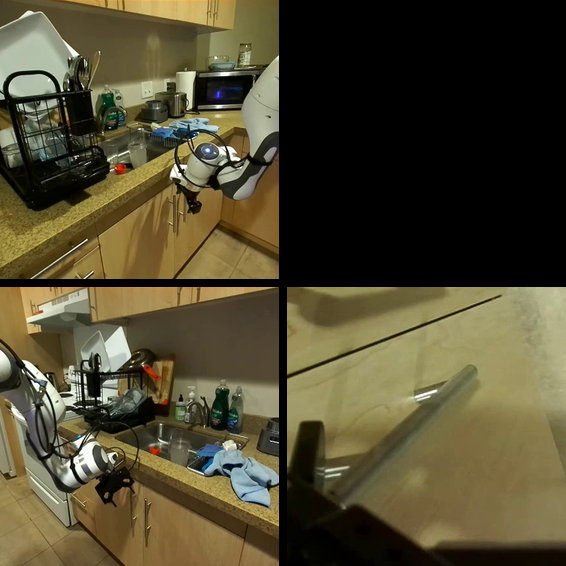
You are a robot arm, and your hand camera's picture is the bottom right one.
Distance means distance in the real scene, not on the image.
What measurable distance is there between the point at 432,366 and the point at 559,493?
37.3 cm

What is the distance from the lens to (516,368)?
0.623m

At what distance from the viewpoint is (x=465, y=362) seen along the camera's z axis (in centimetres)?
43.9

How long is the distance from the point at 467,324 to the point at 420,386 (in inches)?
6.42

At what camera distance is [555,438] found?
84.4 cm

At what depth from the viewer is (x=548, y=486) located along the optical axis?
62.4cm

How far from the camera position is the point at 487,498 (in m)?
0.413

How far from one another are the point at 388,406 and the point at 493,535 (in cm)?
16.9

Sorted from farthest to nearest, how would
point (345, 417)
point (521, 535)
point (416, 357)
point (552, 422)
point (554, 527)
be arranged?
point (552, 422)
point (554, 527)
point (521, 535)
point (416, 357)
point (345, 417)

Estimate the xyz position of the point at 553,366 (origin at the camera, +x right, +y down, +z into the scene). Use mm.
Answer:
(205, -100, 807)

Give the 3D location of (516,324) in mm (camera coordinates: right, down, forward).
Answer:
(123, -143, 680)

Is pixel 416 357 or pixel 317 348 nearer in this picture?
pixel 317 348

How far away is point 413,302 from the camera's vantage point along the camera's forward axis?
361 mm

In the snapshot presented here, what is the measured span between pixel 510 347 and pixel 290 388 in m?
0.457

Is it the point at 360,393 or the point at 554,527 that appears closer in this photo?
the point at 360,393

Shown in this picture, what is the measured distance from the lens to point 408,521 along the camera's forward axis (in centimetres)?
27.8

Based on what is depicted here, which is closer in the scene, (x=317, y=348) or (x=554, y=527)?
(x=317, y=348)

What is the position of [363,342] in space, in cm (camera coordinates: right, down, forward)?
(-3.7, -5.0, 27.7)

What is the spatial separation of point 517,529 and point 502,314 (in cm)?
28.6

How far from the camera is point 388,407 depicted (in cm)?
28.6

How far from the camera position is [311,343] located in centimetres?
22.8

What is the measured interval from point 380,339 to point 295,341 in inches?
3.51

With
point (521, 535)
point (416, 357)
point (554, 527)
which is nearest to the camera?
point (416, 357)
